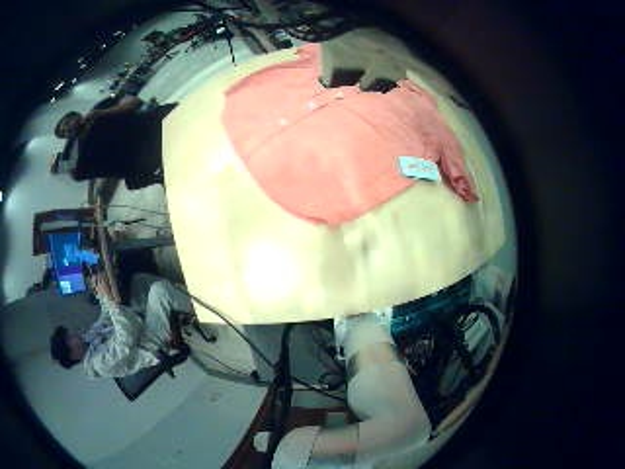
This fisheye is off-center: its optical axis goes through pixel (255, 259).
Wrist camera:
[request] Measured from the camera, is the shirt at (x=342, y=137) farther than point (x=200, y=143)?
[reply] no
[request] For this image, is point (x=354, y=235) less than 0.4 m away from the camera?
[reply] yes
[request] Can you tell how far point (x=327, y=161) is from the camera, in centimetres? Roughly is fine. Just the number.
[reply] 21
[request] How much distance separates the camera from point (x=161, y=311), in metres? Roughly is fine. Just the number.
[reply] 0.81
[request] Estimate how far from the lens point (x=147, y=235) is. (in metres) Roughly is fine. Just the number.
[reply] 1.58
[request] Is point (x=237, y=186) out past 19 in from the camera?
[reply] no
